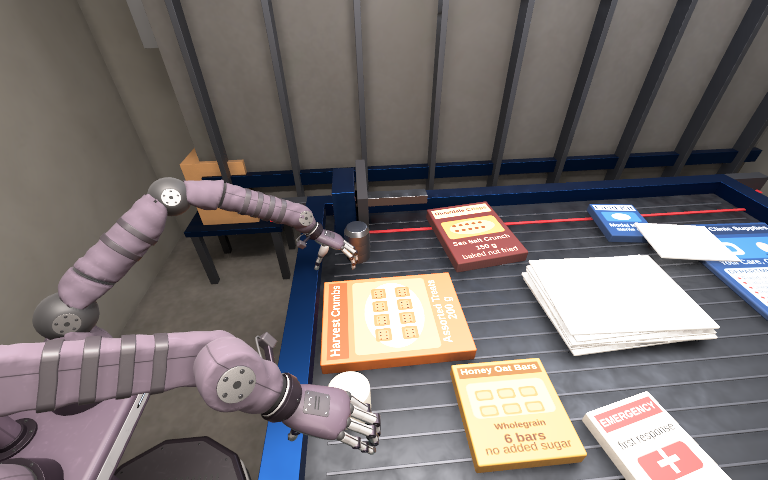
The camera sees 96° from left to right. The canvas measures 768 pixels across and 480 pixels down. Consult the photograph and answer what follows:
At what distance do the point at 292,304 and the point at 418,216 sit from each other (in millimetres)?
785

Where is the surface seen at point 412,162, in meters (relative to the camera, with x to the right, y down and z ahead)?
(0.174, -0.473, 2.129)

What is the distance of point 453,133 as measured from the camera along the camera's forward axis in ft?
6.693

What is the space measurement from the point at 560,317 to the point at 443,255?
504 millimetres

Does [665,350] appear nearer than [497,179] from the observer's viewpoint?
Yes

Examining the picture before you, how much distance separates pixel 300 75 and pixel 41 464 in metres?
1.705

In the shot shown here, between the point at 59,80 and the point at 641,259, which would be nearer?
the point at 641,259

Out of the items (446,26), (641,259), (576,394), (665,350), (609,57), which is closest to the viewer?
(576,394)

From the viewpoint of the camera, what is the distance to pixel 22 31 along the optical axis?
5.304 ft

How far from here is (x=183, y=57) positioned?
161.2 cm

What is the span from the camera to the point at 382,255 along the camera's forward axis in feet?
4.804

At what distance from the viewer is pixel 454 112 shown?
6.449ft

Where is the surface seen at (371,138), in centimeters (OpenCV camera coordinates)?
(-7.2, -58.7, 201.6)

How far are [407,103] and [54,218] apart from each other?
74.04 inches

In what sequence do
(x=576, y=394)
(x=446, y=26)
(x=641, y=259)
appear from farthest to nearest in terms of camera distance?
(x=446, y=26) → (x=641, y=259) → (x=576, y=394)

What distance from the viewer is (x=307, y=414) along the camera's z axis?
49.6 cm

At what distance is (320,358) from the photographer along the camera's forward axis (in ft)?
3.531

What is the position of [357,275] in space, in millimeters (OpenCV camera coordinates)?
(-104, 139, 1369)

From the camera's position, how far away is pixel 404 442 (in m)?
0.881

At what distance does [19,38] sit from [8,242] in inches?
37.13

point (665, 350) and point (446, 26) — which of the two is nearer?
point (665, 350)

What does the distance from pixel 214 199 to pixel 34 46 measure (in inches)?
65.40

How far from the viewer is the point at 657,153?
87.10 inches
